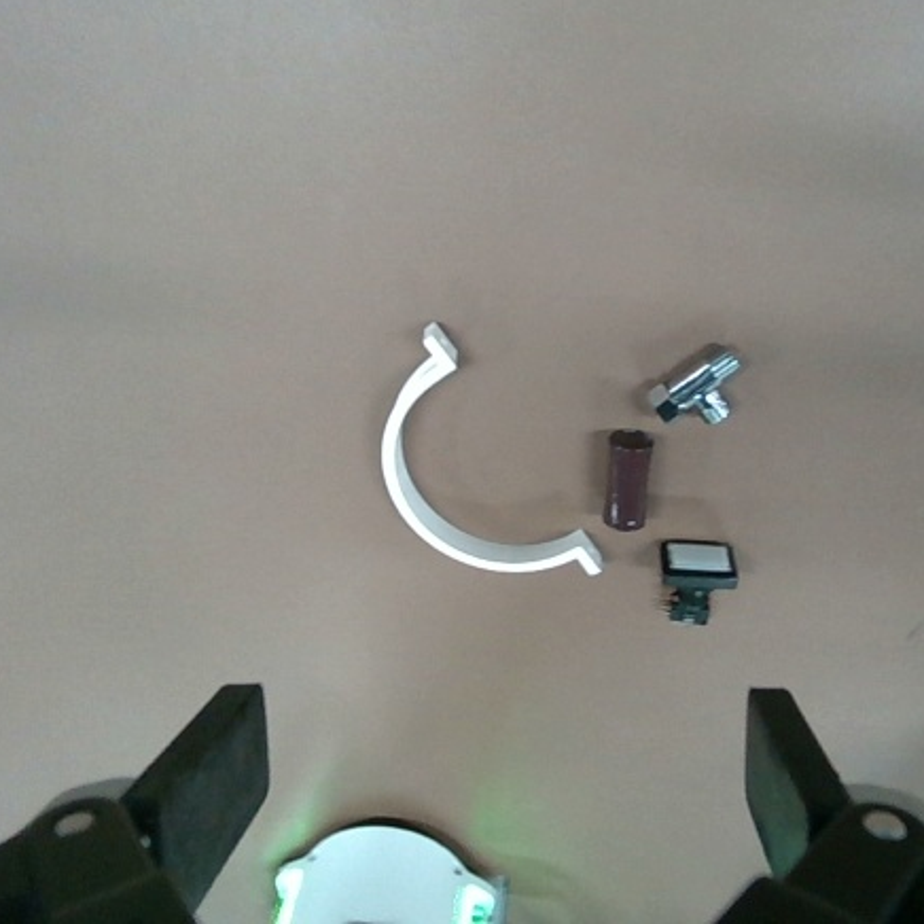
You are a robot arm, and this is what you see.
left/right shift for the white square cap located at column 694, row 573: right by 10.1 cm
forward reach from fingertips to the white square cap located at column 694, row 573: 38.1 cm
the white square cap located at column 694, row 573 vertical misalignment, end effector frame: down by 7.1 cm
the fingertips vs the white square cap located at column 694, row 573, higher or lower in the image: lower
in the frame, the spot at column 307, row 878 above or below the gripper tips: below
